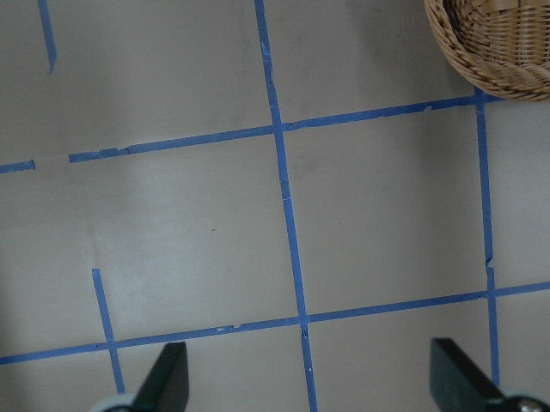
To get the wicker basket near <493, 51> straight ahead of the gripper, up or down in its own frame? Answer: up
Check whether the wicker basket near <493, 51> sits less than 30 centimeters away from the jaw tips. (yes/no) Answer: no
